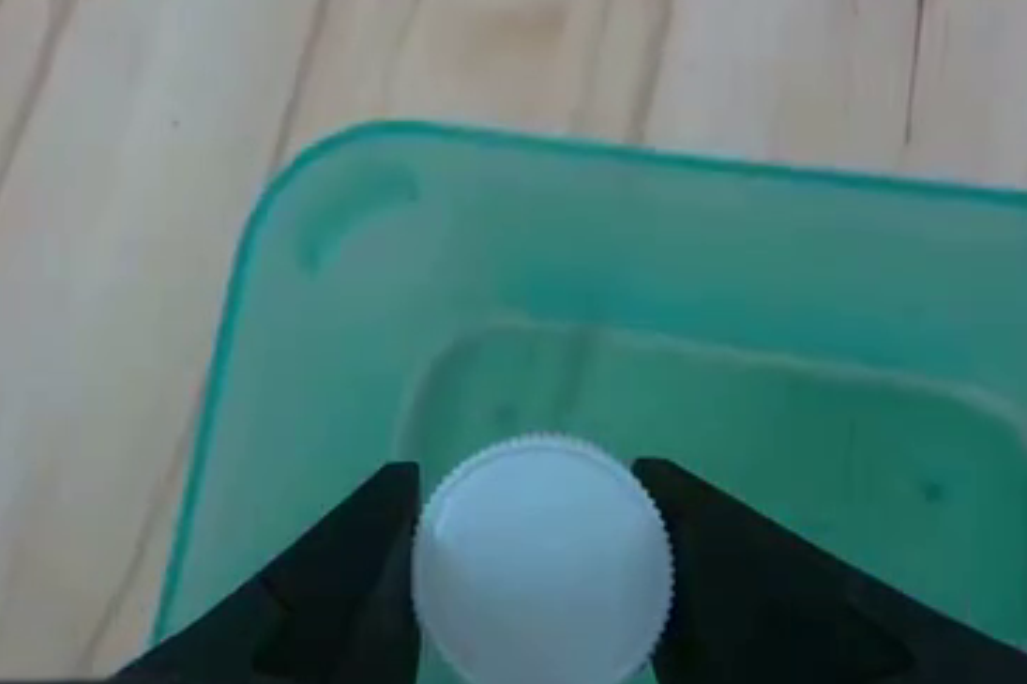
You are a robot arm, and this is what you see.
1. Before I do anything, I need to know how wide the white cap seen at column 538, row 550 is. (Unit: inches)
The white cap seen at column 538, row 550 is roughly 1.0 in across.
2. Is it the white cap seen at column 538, row 550 or the teal bin seen at column 989, row 378 that's farther from the camera?
In this photo, of the white cap seen at column 538, row 550 and the teal bin seen at column 989, row 378, the more distant one is the teal bin.
